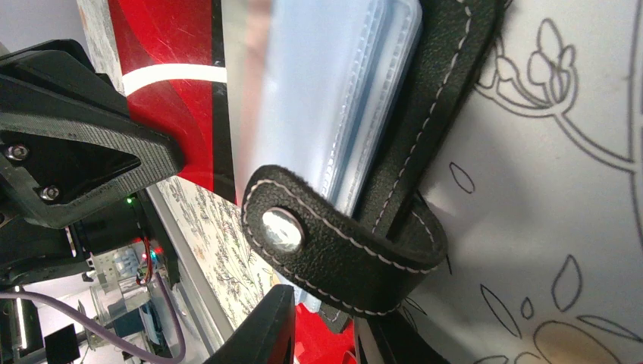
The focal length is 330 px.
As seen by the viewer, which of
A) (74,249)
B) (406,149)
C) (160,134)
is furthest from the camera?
(74,249)

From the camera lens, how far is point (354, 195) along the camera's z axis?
73 millimetres

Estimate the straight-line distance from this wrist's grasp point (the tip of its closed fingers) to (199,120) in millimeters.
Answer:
77

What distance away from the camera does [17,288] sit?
326 mm

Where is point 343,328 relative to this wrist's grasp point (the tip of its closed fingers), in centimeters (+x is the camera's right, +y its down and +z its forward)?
(0.5, 1.4, 1.2)

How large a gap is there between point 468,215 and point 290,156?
46 millimetres

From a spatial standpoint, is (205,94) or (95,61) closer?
(205,94)

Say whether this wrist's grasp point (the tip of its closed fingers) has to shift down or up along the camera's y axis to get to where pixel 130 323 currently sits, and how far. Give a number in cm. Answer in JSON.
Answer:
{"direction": "down", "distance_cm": 27.3}

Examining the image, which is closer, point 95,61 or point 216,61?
point 216,61

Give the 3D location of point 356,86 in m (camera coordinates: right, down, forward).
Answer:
(0.007, -0.019, 0.064)

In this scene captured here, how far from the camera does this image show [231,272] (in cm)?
20.3

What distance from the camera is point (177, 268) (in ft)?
1.124

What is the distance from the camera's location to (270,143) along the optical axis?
9.4 centimetres

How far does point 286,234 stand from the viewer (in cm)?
6.1

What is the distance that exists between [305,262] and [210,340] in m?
0.302

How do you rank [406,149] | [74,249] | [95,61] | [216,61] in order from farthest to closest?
[95,61] → [74,249] → [216,61] → [406,149]

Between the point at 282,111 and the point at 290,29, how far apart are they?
2.0 cm

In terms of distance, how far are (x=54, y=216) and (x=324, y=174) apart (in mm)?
138

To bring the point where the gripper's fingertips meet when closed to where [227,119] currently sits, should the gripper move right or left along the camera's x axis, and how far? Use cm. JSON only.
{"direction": "left", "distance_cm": 3.4}

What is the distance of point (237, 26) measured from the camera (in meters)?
0.087

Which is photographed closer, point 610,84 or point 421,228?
point 610,84

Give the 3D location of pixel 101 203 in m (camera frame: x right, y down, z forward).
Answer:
(-0.097, 0.008, 0.142)

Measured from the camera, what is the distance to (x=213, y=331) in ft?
0.942

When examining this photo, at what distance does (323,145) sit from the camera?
7.5cm

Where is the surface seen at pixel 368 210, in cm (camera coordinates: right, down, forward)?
(1.0, 0.6, 7.3)

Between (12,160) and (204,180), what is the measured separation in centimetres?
7.5

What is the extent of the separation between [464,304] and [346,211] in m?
0.032
